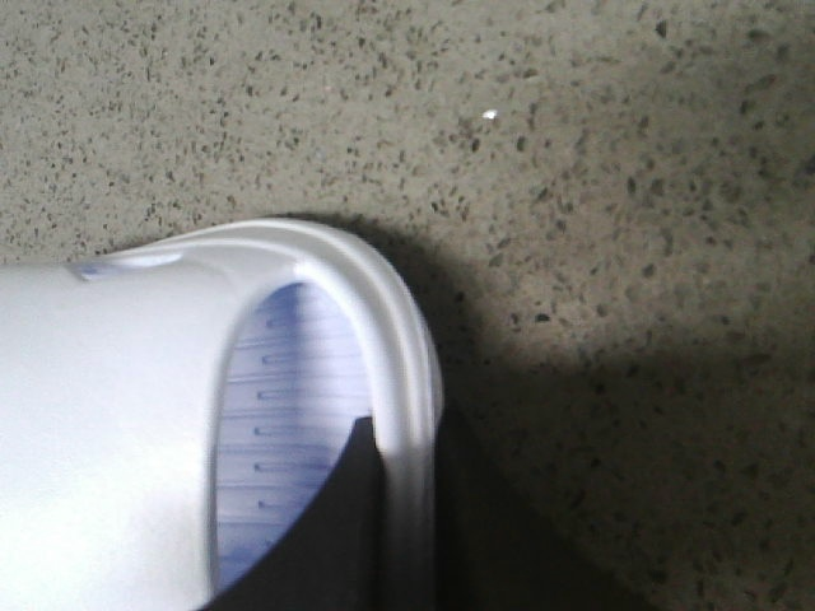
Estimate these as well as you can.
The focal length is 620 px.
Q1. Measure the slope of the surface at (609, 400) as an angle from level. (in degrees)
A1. 0

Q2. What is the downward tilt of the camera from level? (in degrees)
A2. 60

